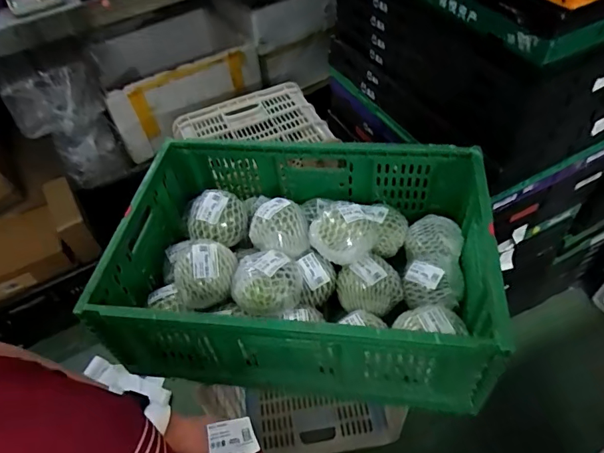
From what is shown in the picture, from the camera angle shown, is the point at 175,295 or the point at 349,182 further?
the point at 349,182

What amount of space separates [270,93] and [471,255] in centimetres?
82.5

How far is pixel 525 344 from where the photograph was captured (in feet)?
4.847

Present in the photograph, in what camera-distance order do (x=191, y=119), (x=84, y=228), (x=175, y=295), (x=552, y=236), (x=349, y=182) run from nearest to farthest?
1. (x=175, y=295)
2. (x=349, y=182)
3. (x=552, y=236)
4. (x=191, y=119)
5. (x=84, y=228)

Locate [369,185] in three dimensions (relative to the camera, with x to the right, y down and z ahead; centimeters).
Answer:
(13.2, -8.0, 88.3)

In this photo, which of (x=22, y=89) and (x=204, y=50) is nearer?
(x=22, y=89)

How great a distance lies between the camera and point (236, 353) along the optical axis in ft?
2.375

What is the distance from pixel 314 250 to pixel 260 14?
3.817ft

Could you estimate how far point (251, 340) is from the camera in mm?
644

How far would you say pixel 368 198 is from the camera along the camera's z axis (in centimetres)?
90.8

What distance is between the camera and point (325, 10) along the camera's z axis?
1.567 metres

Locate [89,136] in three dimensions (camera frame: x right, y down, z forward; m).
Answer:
(-0.714, -0.302, 1.517)

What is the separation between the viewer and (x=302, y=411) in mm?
1274

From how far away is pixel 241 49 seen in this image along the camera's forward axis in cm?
165.8

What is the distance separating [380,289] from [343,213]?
0.142 metres

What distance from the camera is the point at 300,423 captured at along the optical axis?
124.3 centimetres

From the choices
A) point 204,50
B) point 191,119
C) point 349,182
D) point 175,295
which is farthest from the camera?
point 204,50

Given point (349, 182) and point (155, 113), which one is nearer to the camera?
point (349, 182)

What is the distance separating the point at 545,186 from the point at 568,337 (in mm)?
760

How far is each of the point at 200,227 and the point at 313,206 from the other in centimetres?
21.7

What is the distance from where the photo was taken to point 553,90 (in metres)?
0.712

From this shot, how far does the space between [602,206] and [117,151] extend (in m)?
1.506

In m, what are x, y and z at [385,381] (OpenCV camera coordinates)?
(0.128, 0.239, 0.696)
